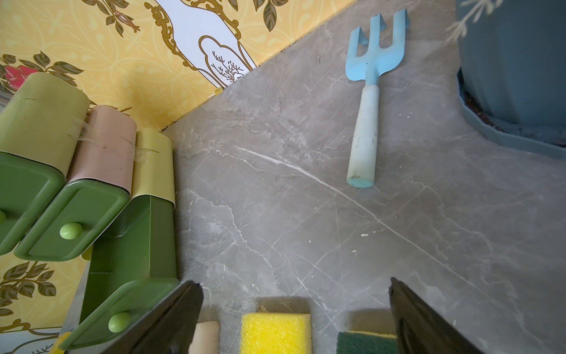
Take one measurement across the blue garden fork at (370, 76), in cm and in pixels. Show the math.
True size: about 19.4 cm
Opposite edges: (350, 184), (382, 18)
Apparent size = sqrt((382 - 350)^2 + (184 - 18)^2) = 169 px
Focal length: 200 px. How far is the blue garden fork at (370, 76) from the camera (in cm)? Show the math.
Distance = focal length * true size / apparent size = 200 * 19.4 / 169 = 23.0 cm
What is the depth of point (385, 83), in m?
0.24
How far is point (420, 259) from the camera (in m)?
0.16
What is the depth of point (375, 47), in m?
0.23
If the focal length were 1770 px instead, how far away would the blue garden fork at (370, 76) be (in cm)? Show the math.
Distance = focal length * true size / apparent size = 1770 * 19.4 / 169 = 203.2 cm
